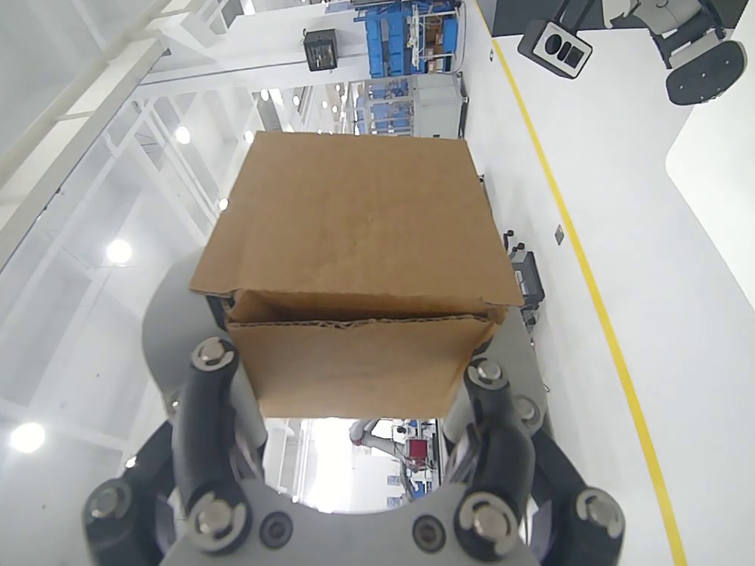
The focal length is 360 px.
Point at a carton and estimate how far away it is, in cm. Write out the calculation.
Pixel: (353, 234)
Edges: (192, 275), (514, 275)
Apparent size = 514 - 192 = 322 px
Real size: about 8.8 cm
Depth = focal length * real size / apparent size = 360 * 8.8 / 322 = 9.8 cm
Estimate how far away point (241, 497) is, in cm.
6.4
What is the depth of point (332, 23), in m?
6.200
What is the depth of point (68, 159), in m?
4.653
